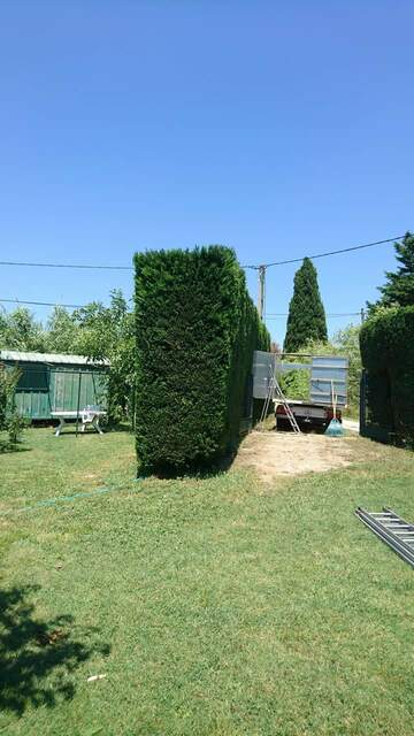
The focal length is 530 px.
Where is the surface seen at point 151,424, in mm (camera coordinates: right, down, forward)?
(-846, 863, 8039)

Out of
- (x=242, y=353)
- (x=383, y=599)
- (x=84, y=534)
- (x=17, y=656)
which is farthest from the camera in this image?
(x=242, y=353)

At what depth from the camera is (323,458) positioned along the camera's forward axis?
9625 millimetres

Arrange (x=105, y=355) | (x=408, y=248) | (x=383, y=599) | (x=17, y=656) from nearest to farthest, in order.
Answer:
1. (x=17, y=656)
2. (x=383, y=599)
3. (x=105, y=355)
4. (x=408, y=248)

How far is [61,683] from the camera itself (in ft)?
9.63

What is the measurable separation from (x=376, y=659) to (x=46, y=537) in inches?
138

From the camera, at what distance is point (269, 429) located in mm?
15820

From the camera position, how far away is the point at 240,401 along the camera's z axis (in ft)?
37.1

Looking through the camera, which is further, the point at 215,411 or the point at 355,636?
the point at 215,411

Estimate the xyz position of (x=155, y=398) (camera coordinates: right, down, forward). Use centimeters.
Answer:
(-77, 46, 799)

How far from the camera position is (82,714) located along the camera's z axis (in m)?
2.67

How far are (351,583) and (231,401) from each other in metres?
5.23

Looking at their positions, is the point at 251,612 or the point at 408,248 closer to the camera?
the point at 251,612

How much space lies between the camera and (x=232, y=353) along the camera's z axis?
28.2 ft

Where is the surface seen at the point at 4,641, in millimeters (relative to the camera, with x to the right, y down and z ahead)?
(-1284, 1728, 3355)

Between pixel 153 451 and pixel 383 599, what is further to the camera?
pixel 153 451

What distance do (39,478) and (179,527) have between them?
3.50 metres

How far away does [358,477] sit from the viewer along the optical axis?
26.7ft

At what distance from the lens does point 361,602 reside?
3.91 meters

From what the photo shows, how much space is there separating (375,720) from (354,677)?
36 cm

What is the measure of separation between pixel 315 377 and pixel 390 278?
1960cm

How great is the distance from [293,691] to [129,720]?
2.87 ft

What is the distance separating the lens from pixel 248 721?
2.61m
